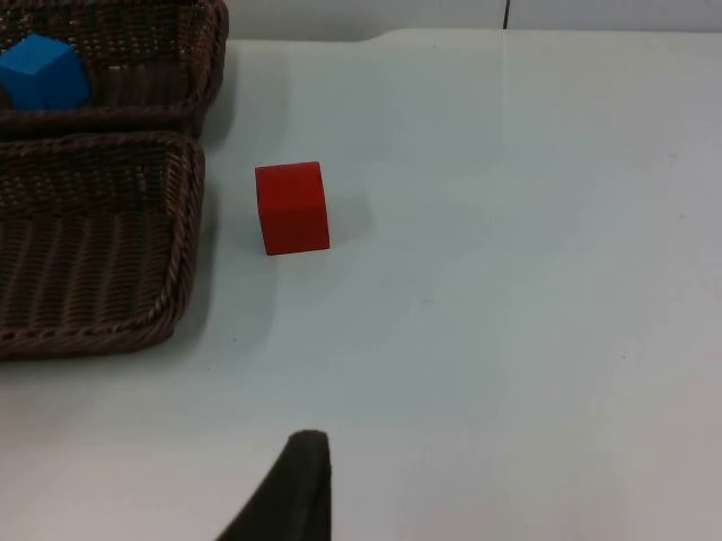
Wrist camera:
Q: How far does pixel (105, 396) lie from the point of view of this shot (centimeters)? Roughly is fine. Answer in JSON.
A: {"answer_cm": 45}
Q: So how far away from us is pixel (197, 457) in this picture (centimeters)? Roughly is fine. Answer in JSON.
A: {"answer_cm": 42}
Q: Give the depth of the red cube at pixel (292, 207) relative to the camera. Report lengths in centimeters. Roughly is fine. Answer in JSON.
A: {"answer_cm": 49}
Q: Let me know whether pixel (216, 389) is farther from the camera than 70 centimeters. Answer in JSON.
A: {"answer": false}
